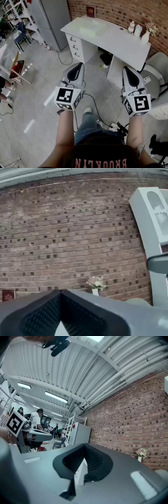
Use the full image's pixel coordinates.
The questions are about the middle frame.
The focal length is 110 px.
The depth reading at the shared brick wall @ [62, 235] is 120.9 centimeters.
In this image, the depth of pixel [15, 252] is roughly 111.4 centimeters.
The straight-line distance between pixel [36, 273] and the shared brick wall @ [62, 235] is 51.5 centimeters.
